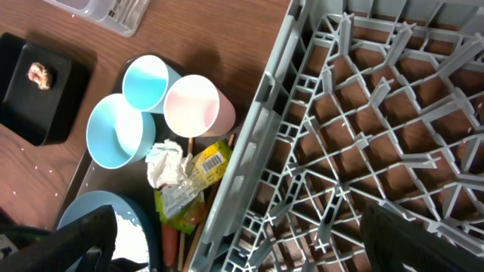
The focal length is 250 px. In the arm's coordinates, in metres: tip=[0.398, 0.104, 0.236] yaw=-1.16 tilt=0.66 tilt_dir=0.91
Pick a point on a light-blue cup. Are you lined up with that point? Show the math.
Light-blue cup: at (122, 129)
Spot straight below the gripper: (304, 187)
Offset right in the image: about -0.314 m
Offset up in the image: about 0.090 m
Image right, in the arm's axes = (cos(yaw), sin(yaw)) = (cos(-1.16), sin(-1.16)) = (0.399, -0.917)
Image up, in the arm's axes = (-sin(yaw), cos(yaw)) = (0.917, 0.399)
Move = offset right * image right + offset up * image up = -0.314 * (0.399, -0.917) + 0.090 * (0.917, 0.399) = (-0.043, 0.324) m
Target = tip + move = (0.398, 0.104) + (-0.043, 0.324) = (0.355, 0.428) m
Length of the move = sqrt((-0.043)^2 + 0.324^2) = 0.327 m
Lined up (within 0.02 m)? 0.327 >= 0.02, so no
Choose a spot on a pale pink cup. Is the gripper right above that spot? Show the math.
Pale pink cup: at (199, 110)
Spot straight below the gripper: (304, 187)
Offset right in the image: about -0.134 m
Offset up in the image: about 0.101 m
Image right, in the arm's axes = (cos(yaw), sin(yaw)) = (cos(-1.16), sin(-1.16)) = (0.399, -0.917)
Image up, in the arm's axes = (-sin(yaw), cos(yaw)) = (0.917, 0.399)
Move = offset right * image right + offset up * image up = -0.134 * (0.399, -0.917) + 0.101 * (0.917, 0.399) = (0.039, 0.163) m
Target = tip + move = (0.398, 0.104) + (0.039, 0.163) = (0.437, 0.267) m
Length of the move = sqrt(0.039^2 + 0.163^2) = 0.168 m
Lined up (within 0.02 m)? 0.168 >= 0.02, so no
